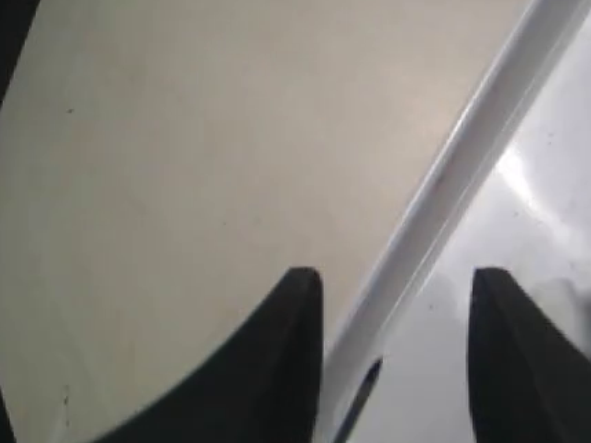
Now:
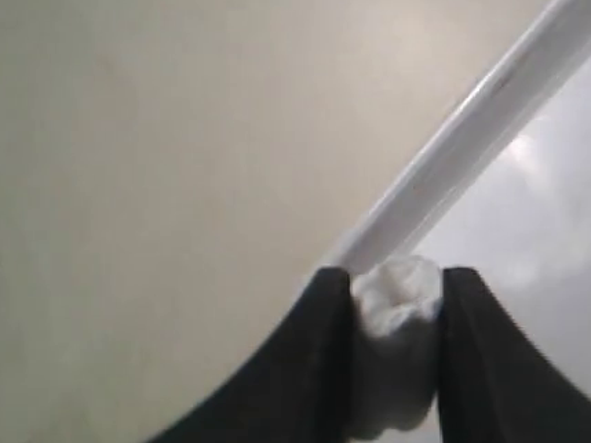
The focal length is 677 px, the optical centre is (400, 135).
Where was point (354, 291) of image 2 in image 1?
on the gripper
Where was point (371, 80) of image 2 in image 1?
[352, 178]
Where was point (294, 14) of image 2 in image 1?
[288, 128]
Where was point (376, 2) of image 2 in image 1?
[351, 108]
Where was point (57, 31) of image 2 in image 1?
[108, 168]
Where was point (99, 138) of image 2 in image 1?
[146, 259]
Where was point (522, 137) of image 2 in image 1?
[473, 212]
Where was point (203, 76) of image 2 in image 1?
[222, 192]
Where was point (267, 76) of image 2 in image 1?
[272, 185]
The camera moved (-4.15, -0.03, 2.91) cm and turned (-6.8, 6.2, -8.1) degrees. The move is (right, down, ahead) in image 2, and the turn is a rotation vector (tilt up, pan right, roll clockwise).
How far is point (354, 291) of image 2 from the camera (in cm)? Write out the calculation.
In image 1: it moves with the camera, so can't triangulate
Depth: about 10.6 cm
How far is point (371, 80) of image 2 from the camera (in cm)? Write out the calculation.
In image 1: (352, 178)
Lens distortion: small
Without the rotation = (352, 178) rotated by (6.8, -6.2, 8.1) degrees = (278, 85)
Parallax in x = 278 - 371 = -93 px
Pixels from centre = 278 - 400 = -122 px
Depth = (focal length * move right - pixels from centre * move ahead) / parallax = (677 * (-4.15) - (-122) * 2.91) / (-93) = (-2809.55 - (-355.02)) / (-93) = -2454.53 / (-93) = 26.4 cm
